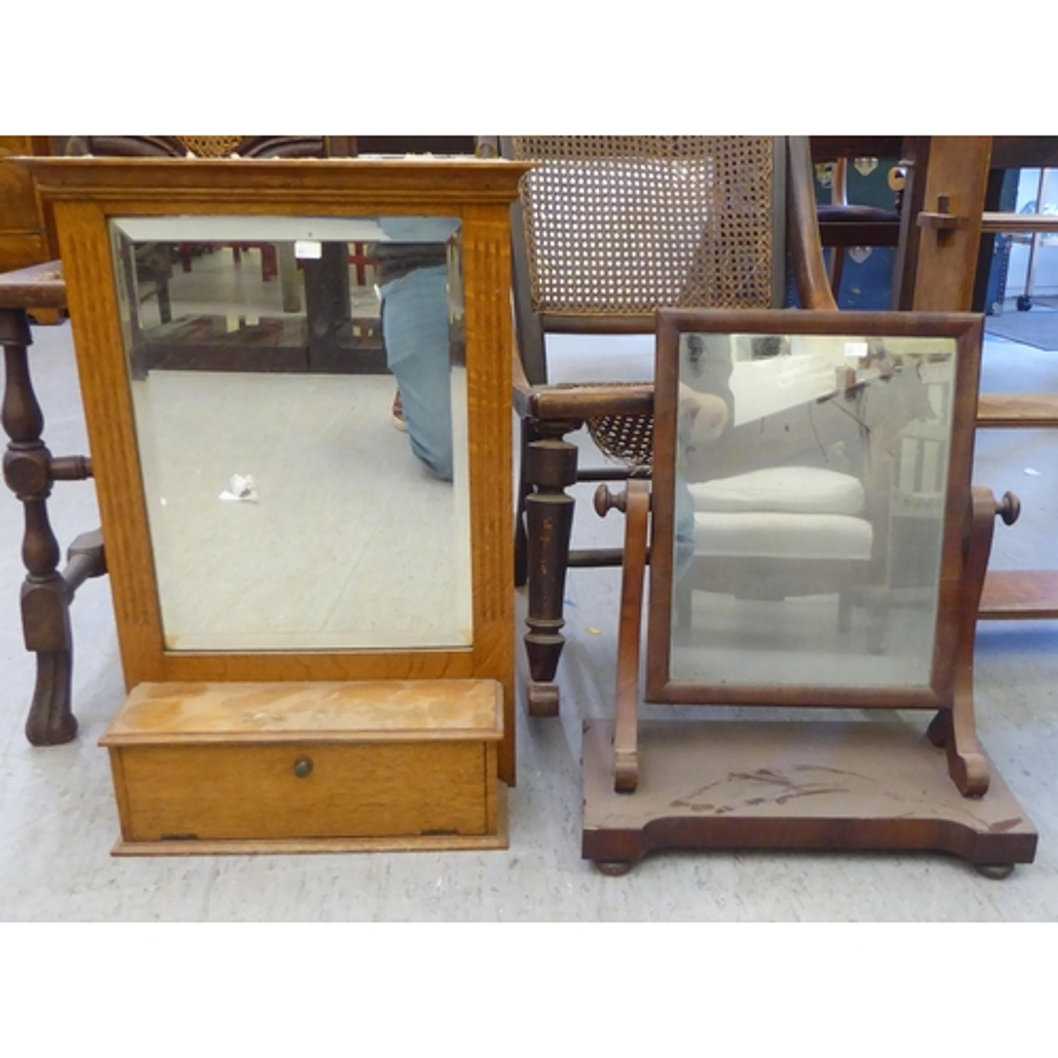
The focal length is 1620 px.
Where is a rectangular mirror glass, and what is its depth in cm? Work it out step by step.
Position in the image: (301, 428)
Endpoints: (259, 221), (343, 648)
Size in the image = √((343 - 259)² + (648 - 221)²) = 435 px
True size ≈ 46.5 cm
Depth = focal length × true size / size in the image = 1620 × 46.5 / 435 = 173.2 cm
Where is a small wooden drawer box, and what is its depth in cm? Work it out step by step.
Position in the image: (307, 769)
Endpoints: (113, 769), (494, 764)
Size in the image = √((494 - 113)² + (769 - 764)²) = 381 px
True size ≈ 40.2 cm
Depth = focal length × true size / size in the image = 1620 × 40.2 / 381 = 170.9 cm
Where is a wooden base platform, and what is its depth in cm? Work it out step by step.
Position in the image: (790, 792)
Endpoints: (587, 783), (1018, 805)
Size in the image = √((1018 - 587)² + (805 - 783)²) = 432 px
True size ≈ 46.0 cm
Depth = focal length × true size / size in the image = 1620 × 46.0 / 432 = 172.5 cm
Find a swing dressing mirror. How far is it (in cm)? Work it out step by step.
Position in the image: (809, 506)
Endpoints: (775, 701), (838, 316)
Size in the image = √((838 - 775)² + (701 - 316)²) = 390 px
True size ≈ 42.7 cm
Depth = focal length × true size / size in the image = 1620 × 42.7 / 390 = 177.4 cm
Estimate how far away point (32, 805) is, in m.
1.801
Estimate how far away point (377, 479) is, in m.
1.744
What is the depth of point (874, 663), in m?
1.792
